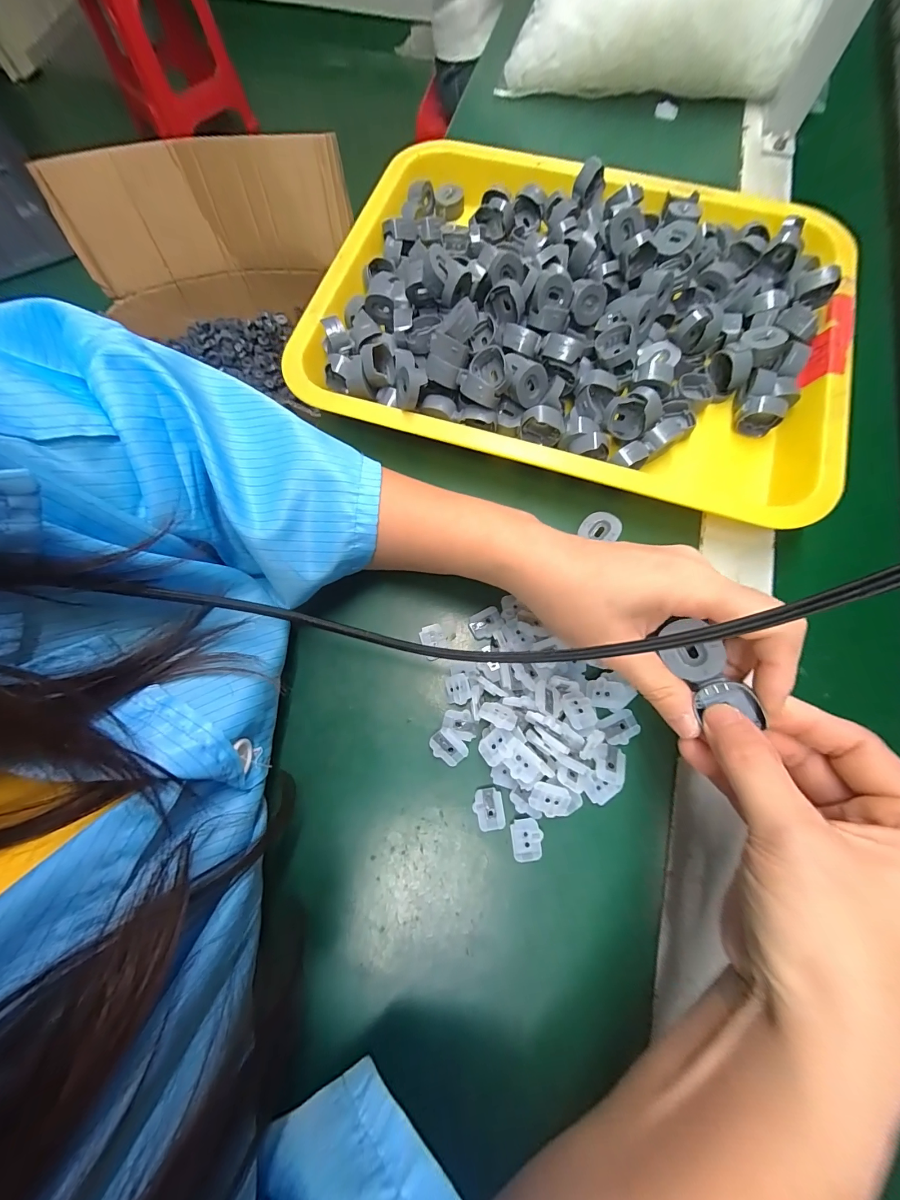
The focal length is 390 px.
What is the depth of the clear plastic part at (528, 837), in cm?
21.8
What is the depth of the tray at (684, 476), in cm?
30.2
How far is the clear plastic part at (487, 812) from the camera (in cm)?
22.3
